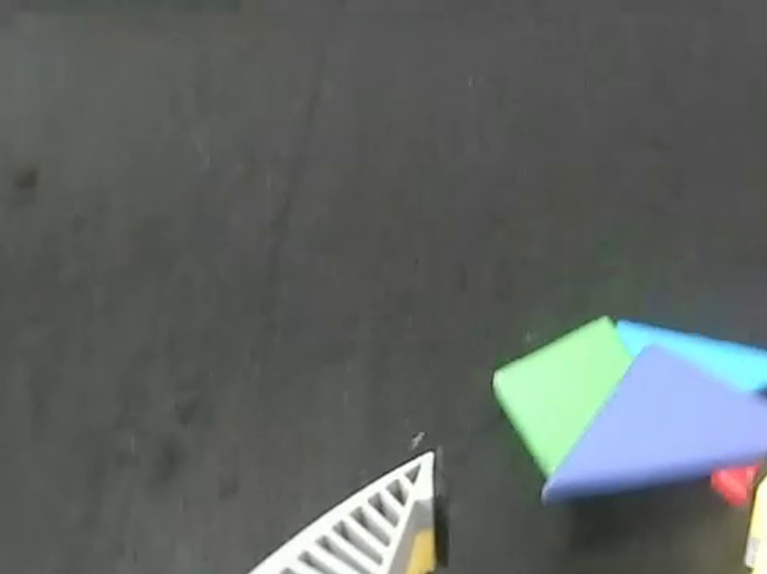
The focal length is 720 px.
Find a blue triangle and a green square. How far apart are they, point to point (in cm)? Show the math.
Blue triangle: pixel (671, 424), depth: about 16.4 cm
Green square: pixel (551, 390), depth: about 18.0 cm
Gap in the image plane: about 2.7 cm
Depth gap = 18.0 - 16.4 = 1.6 cm
Distance = sqrt(gap in the image plane^2 + depth gap^2) = sqrt(2.7^2 + 1.6^2) = 3.1 cm
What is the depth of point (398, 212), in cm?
22.5
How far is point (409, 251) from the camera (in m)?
0.217
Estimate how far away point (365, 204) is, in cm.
22.8
